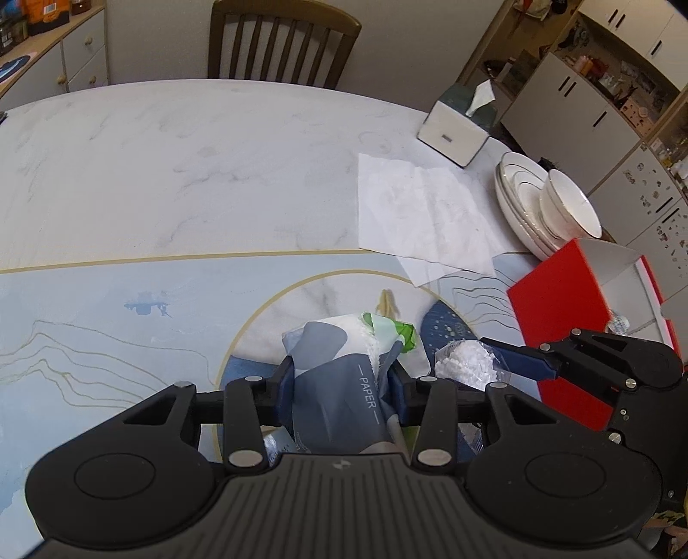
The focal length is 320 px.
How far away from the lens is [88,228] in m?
0.217

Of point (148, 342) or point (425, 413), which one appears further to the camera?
point (148, 342)

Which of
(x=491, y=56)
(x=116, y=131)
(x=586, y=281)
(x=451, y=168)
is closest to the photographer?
(x=586, y=281)

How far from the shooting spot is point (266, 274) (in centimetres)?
25.2

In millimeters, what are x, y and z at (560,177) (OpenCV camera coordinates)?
(312, -155, 360)

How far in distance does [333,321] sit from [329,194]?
19.8 centimetres

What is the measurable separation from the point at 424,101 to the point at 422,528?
139.3cm

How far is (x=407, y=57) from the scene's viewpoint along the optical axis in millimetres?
935

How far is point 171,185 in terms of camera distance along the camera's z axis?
10.41 inches

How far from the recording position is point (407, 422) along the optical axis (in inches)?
4.02

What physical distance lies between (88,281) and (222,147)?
0.194m

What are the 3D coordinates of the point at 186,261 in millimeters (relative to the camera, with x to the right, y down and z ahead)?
(-123, -21, 236)

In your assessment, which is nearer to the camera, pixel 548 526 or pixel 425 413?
pixel 548 526

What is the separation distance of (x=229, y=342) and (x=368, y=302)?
0.118 metres

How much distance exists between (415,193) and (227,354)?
10.43 inches

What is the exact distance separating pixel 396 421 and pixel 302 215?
0.730 feet

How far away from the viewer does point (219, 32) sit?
0.692 m

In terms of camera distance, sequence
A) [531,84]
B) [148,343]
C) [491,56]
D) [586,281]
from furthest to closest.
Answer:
[491,56] → [531,84] → [586,281] → [148,343]

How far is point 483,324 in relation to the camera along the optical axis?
29.8cm

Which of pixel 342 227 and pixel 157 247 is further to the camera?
pixel 342 227

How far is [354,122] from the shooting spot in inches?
15.68

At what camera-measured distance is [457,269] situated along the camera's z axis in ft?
1.052

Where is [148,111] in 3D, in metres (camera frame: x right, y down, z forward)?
(-0.237, -0.217, 0.302)
